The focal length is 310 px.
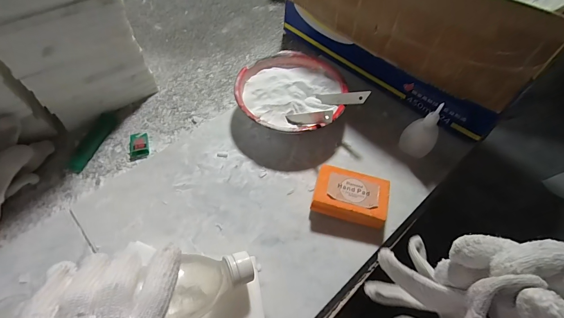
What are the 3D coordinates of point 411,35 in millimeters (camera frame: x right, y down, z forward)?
(178, -169, 420)

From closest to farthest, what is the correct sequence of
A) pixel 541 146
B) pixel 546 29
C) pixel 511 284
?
pixel 511 284 → pixel 546 29 → pixel 541 146

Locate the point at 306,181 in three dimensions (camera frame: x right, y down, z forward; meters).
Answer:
(0.035, 0.032, 0.429)

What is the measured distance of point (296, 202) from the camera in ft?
1.35

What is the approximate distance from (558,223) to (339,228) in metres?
1.33

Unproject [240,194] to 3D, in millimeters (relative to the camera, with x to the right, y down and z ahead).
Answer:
(-56, 48, 417)

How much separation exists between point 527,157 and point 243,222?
5.209 ft

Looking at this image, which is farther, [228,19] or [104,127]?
[228,19]

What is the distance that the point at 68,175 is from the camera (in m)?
0.43

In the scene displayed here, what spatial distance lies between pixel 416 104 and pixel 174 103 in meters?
0.40

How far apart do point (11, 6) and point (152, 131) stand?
0.21m

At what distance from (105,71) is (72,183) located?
0.17 m

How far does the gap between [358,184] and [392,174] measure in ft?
0.24

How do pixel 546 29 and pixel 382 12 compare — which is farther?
pixel 382 12

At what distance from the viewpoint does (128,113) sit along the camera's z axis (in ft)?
1.65

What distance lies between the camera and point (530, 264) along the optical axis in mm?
195

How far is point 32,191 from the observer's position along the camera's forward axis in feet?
1.38

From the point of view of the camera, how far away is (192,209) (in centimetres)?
40.0

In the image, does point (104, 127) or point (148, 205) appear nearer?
point (148, 205)

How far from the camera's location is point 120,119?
496 mm

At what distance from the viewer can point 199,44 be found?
60.8 cm

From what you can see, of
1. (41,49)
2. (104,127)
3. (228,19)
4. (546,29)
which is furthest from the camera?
(228,19)

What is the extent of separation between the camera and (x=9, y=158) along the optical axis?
390 mm
